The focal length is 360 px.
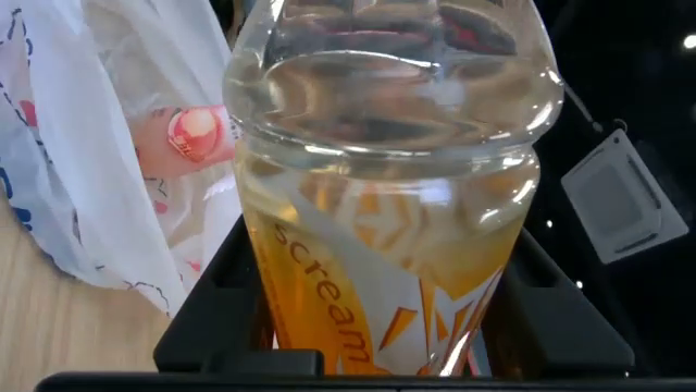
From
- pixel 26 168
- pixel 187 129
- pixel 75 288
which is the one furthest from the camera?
pixel 187 129

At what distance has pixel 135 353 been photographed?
26.9 cm

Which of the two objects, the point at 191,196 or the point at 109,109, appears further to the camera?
the point at 191,196

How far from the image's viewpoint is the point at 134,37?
35.0 centimetres

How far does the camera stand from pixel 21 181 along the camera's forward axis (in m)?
0.180

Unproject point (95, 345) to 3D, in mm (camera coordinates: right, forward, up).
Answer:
(-161, 229, -96)

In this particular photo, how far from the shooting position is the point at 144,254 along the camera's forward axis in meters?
0.226

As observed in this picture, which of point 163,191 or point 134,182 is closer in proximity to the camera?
point 134,182

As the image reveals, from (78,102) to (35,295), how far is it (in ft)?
0.350

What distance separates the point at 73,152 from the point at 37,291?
0.079m

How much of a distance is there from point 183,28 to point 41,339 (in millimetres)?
291

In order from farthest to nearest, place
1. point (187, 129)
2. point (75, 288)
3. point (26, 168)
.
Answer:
point (187, 129) > point (75, 288) > point (26, 168)

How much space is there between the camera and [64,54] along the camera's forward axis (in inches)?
7.22

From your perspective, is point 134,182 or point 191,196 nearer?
point 134,182

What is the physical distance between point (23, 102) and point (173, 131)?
0.495 ft

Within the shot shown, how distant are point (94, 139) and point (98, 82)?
0.032m

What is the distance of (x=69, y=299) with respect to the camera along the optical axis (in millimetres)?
215

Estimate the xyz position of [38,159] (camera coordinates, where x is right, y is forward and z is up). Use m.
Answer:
(-0.157, 0.181, 0.019)

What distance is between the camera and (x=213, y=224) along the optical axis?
307 millimetres

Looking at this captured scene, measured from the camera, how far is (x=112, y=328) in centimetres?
24.9

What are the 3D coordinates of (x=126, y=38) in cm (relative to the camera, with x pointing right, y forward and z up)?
(-21.2, 34.4, 15.3)

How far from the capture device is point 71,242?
201 mm

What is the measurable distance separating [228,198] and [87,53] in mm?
152
